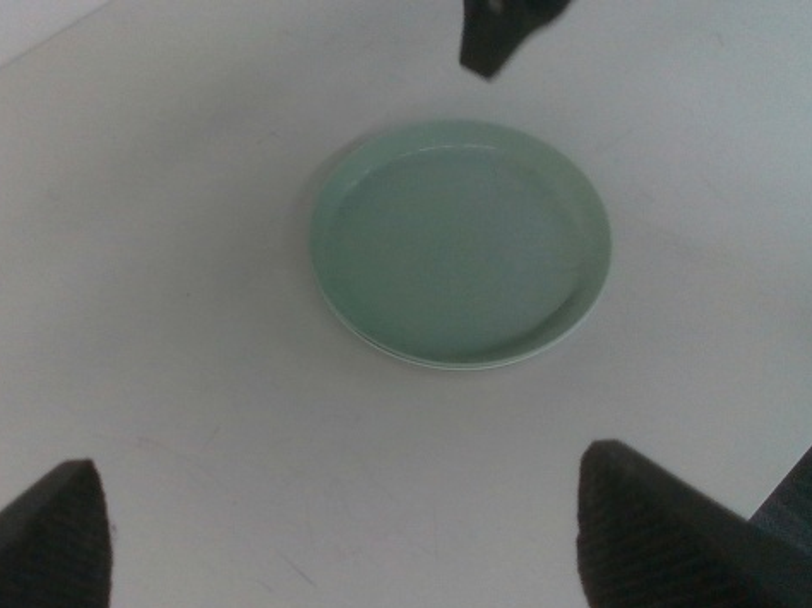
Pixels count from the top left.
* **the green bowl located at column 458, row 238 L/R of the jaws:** Right.
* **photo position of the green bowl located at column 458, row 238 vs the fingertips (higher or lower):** Higher.
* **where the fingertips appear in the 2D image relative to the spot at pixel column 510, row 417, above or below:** Below.
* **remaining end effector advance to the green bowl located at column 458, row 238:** 16.1 in.
